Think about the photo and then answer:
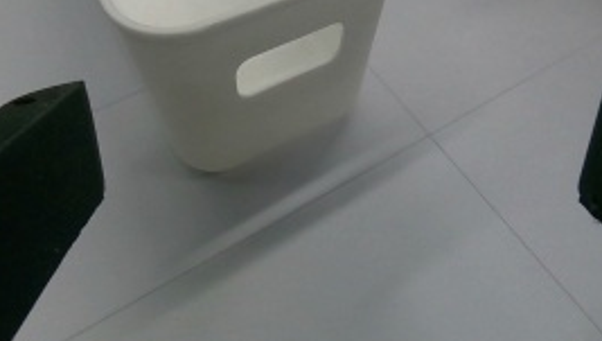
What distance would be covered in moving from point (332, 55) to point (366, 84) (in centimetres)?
6.4

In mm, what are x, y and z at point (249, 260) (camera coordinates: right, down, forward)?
(-20, 35, 196)

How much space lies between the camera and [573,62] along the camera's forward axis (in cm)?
24.5

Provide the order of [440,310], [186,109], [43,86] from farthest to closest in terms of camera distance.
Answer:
[43,86] → [440,310] → [186,109]

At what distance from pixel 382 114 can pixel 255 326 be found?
11.0cm

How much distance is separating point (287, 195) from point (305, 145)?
2.6 centimetres

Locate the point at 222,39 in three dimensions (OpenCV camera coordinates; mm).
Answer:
(-22, -37, 138)

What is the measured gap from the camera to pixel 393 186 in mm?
212

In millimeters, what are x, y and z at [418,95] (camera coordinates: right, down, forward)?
(57, -36, 235)

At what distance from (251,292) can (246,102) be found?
0.072 m

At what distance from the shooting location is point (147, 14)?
0.847 ft

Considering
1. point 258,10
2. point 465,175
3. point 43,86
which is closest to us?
point 258,10

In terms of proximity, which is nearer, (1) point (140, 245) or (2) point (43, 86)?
(1) point (140, 245)

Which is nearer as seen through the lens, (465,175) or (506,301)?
(506,301)

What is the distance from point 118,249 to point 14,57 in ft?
0.406

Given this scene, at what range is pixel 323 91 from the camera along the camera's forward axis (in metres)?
0.196

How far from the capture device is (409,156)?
0.719 feet

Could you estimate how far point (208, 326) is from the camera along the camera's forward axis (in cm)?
18.4

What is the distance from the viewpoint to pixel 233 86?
16.1cm

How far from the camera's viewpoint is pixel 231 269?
0.636 feet

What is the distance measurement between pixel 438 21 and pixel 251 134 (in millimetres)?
131

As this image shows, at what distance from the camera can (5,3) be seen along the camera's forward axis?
0.264 m
